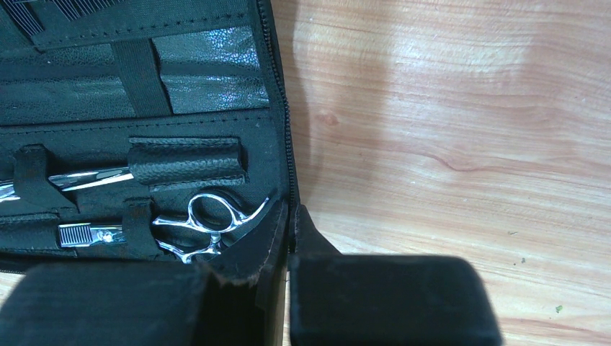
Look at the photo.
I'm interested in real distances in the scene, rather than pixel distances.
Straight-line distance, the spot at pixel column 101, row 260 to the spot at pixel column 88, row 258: 8 millimeters.
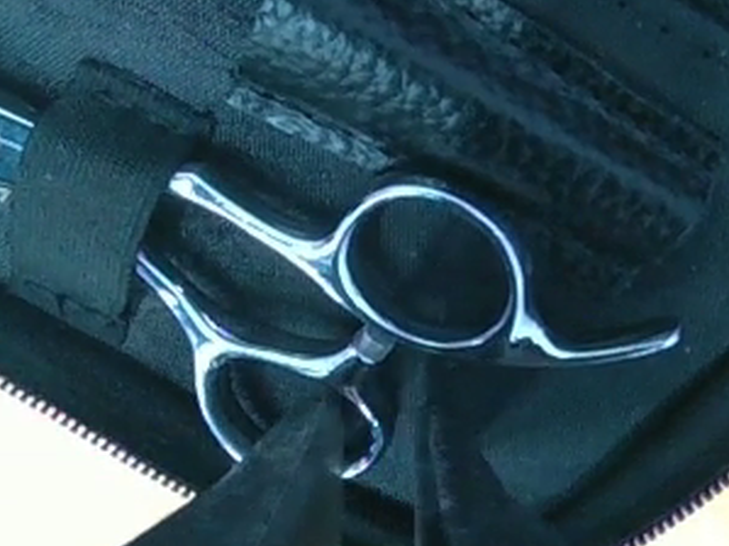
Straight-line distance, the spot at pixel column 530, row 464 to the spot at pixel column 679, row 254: 39 millimeters.
